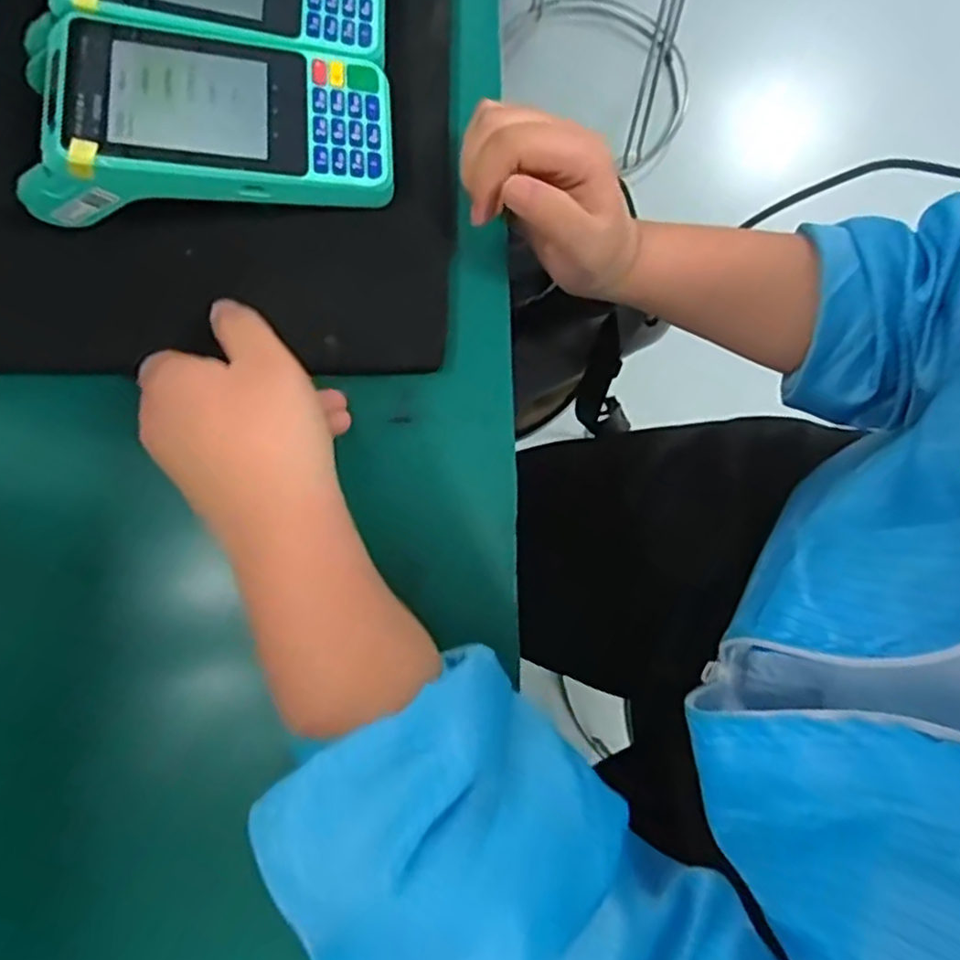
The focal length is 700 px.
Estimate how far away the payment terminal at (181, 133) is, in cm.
33.4
